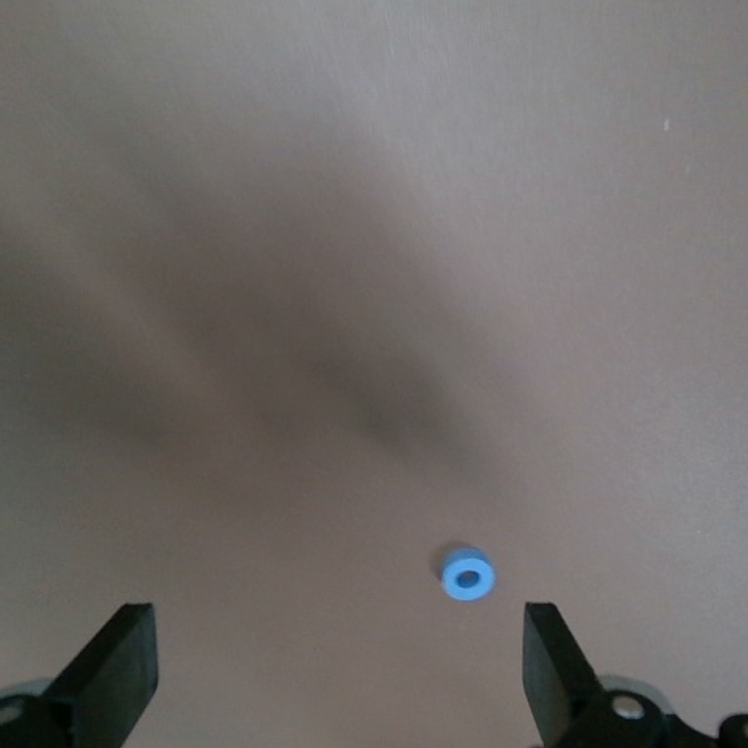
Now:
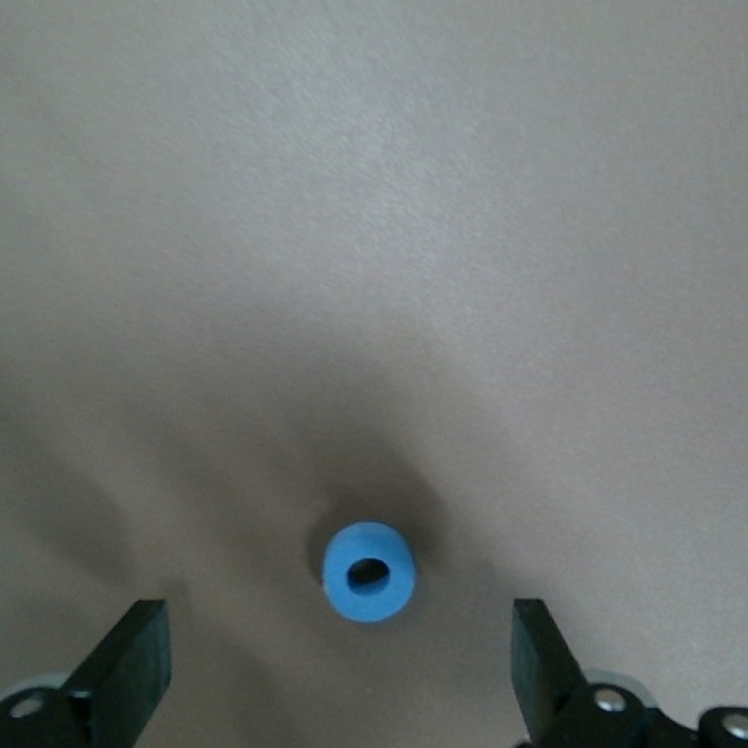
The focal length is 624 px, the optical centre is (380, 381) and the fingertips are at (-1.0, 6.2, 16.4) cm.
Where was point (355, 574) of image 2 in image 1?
[460, 579]
